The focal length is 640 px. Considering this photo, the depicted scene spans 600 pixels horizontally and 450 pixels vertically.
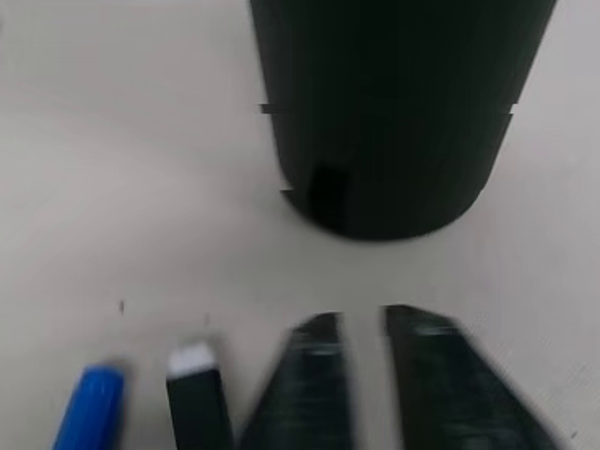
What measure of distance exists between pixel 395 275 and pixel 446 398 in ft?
0.29

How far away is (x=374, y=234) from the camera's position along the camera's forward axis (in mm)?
166

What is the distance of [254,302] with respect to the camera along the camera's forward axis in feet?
0.51

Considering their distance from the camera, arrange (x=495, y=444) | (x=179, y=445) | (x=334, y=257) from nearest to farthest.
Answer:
1. (x=495, y=444)
2. (x=179, y=445)
3. (x=334, y=257)

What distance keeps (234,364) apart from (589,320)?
84mm

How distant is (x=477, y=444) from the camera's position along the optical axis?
67mm

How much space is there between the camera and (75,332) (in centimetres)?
15.2

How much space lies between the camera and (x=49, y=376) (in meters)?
0.14

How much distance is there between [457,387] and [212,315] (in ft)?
0.29

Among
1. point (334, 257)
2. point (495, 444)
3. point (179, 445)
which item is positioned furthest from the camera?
point (334, 257)

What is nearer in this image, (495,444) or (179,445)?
(495,444)

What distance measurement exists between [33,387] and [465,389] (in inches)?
4.22

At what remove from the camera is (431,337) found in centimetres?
8.5

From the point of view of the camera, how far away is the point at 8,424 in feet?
0.46

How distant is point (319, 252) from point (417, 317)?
0.250ft

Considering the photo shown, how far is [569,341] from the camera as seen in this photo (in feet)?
0.48

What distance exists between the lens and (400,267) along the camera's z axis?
0.534ft

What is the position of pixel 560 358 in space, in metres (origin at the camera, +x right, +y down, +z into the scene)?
(0.059, 0.031, 0.144)

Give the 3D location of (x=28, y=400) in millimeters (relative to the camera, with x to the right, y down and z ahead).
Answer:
(-61, 40, 142)

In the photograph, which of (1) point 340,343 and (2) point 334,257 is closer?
(1) point 340,343

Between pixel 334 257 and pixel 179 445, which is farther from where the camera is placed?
pixel 334 257

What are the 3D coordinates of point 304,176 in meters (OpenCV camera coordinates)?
(0.001, -0.012, 0.163)

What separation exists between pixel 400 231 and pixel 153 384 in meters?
0.07
